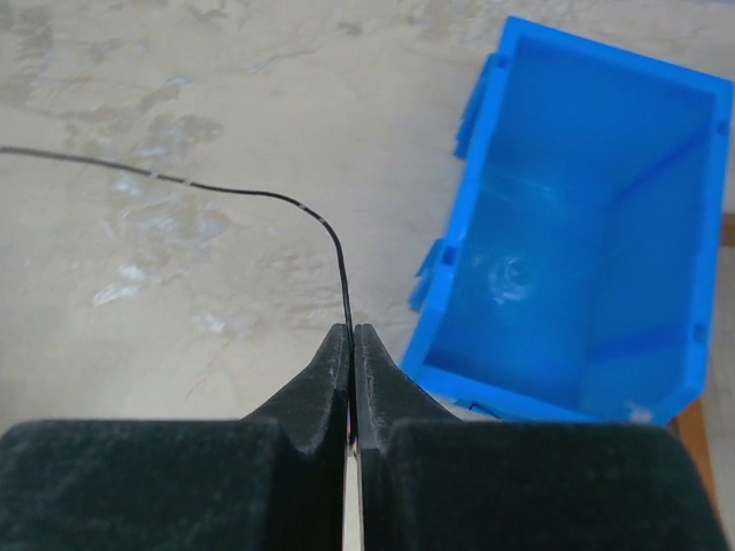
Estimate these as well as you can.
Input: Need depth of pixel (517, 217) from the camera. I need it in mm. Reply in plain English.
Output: 402 millimeters.
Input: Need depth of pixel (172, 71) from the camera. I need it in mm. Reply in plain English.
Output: 421 millimeters.
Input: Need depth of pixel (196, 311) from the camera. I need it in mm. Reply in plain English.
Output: 364 millimeters.
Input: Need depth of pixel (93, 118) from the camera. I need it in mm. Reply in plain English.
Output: 402 millimeters.
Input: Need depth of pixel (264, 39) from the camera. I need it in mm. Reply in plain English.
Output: 438 millimeters.
